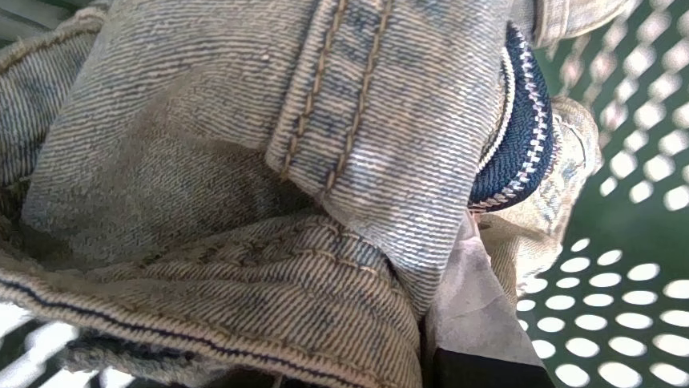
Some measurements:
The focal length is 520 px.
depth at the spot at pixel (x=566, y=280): 35.4 centimeters
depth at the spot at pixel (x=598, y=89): 34.7 centimeters
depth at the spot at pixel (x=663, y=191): 32.5 centimeters
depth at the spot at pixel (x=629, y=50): 31.7 centimeters
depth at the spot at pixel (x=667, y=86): 30.6 centimeters
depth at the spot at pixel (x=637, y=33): 30.7 centimeters
